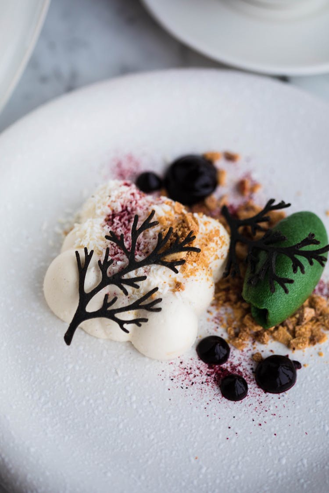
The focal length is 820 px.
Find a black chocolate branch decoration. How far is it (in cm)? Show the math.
Pixel: (124, 281)
Opposite edges: (64, 335), (192, 231)
Span in the image = √((192 − 64)² + (335 − 231)²) = 165 px
Physical span ≈ 8.1 cm
Distance from the camera = focal length × physical span / span in the image = 820 × 8.1 / 165 = 40.3 cm
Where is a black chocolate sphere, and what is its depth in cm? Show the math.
Pixel: (190, 179)
Opposite edges: (166, 190), (215, 168)
Span in the image = √((215 − 166)² + (190 − 168)²) = 54 px
Physical span ≈ 3.0 cm
Distance from the camera = focal length × physical span / span in the image = 820 × 3.0 / 54 = 45.6 cm
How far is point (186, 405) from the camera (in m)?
0.42
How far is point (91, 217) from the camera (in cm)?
43.8
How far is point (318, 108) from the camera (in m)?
0.48
